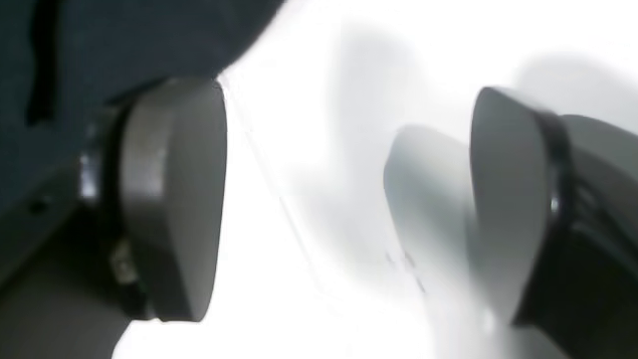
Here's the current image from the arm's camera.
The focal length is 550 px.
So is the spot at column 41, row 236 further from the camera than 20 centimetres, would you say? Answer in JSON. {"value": false}
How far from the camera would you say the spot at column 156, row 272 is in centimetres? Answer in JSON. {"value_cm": 8.9}
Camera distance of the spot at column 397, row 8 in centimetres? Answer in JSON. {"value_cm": 15.4}
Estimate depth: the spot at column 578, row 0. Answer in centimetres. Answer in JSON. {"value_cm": 12.7}
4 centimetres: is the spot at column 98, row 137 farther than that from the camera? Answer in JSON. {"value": true}
